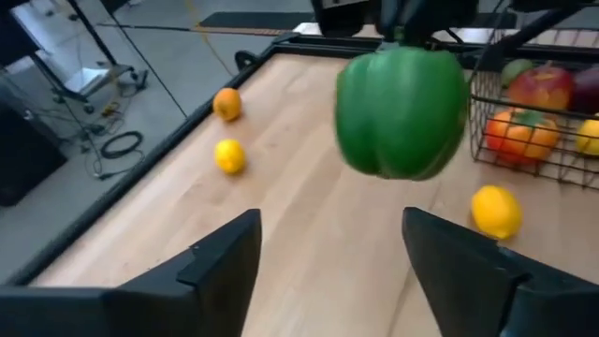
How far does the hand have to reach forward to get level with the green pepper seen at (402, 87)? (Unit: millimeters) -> 64 millimeters
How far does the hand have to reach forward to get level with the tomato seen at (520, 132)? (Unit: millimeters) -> 289 millimeters
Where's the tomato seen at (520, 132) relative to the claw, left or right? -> Right
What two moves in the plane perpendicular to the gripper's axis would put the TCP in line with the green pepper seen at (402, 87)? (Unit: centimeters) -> Right 4.1 centimeters and up 4.3 centimeters
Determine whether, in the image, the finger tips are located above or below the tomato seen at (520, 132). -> Below
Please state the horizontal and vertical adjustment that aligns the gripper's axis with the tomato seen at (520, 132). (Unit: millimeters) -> Right 273 millimeters and down 30 millimeters
